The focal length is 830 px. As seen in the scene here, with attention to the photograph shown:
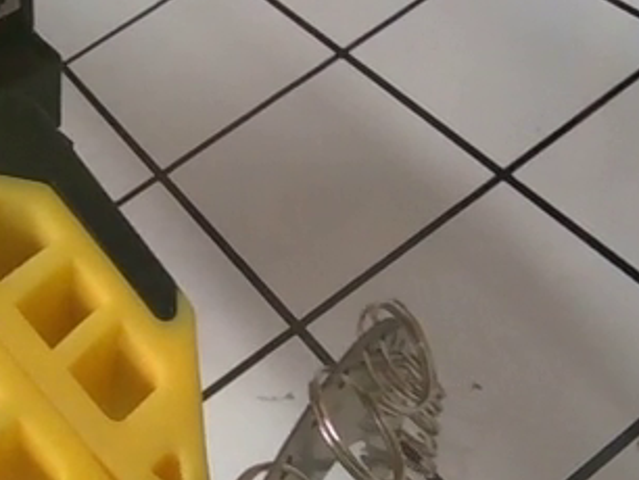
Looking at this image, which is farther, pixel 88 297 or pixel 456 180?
pixel 456 180

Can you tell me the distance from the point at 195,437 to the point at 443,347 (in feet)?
0.613

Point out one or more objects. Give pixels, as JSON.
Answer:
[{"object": "keyring", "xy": [379, 387]}]

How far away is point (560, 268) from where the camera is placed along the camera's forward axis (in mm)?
299

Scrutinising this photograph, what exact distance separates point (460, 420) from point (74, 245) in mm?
188

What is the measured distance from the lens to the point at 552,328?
0.939ft

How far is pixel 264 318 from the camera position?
304 millimetres

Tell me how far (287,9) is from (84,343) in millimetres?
322

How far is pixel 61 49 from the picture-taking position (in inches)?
16.27

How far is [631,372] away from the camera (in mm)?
273

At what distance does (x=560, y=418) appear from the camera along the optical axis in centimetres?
26.8

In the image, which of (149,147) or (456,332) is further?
(149,147)

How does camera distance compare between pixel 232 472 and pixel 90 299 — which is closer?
pixel 90 299

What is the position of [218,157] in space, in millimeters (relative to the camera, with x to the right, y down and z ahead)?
(-44, -35, 354)

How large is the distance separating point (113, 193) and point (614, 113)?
207 mm

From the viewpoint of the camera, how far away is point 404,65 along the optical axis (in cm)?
36.8

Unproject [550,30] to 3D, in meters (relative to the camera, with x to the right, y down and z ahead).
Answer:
(0.098, -0.090, 0.367)

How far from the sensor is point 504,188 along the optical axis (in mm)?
323
